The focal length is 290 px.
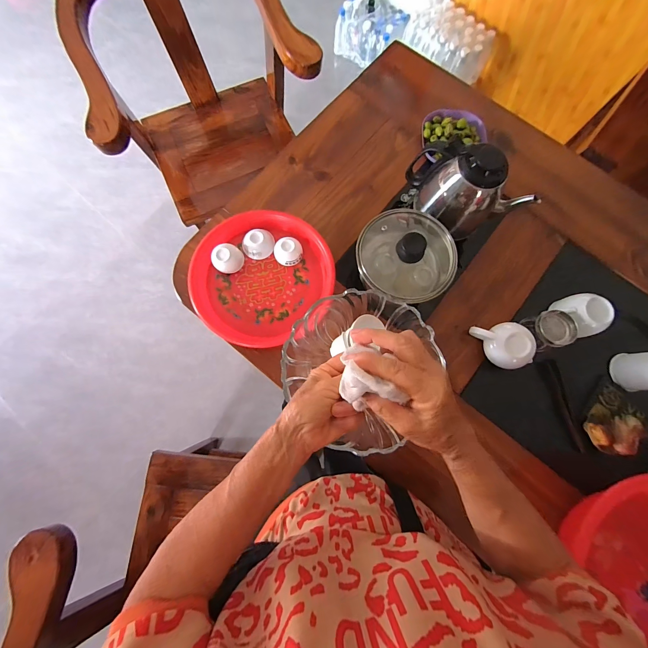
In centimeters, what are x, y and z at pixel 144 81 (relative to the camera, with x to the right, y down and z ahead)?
(-95.2, -129.0, 155.6)

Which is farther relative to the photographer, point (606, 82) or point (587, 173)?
point (606, 82)

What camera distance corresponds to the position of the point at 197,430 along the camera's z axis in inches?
46.52

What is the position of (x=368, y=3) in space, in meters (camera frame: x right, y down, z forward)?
(0.215, -1.560, 1.427)

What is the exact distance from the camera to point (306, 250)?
572 millimetres

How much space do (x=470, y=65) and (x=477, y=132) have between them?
896mm

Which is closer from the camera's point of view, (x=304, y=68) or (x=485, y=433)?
(x=485, y=433)

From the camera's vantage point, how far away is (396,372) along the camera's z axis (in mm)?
248

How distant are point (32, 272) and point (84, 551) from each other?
1193 mm

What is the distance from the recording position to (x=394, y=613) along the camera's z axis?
0.220 metres

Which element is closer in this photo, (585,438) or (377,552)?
(377,552)

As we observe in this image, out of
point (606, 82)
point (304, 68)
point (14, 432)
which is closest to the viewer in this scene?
point (304, 68)

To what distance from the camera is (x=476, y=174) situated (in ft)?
1.490

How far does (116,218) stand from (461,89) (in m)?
1.484

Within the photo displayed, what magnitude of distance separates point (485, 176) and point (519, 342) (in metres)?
0.270

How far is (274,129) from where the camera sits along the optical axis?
1.030 meters

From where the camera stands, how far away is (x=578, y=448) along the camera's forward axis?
1.643 feet

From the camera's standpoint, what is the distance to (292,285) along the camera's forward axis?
21.69 inches

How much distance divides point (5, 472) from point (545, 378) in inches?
74.86

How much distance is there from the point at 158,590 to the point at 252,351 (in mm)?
326

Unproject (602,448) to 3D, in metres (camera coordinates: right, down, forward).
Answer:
(0.476, 0.213, 0.502)

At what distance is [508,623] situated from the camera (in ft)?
0.738

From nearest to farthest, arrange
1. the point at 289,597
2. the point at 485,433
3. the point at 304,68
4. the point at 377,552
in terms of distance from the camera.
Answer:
the point at 289,597, the point at 377,552, the point at 485,433, the point at 304,68
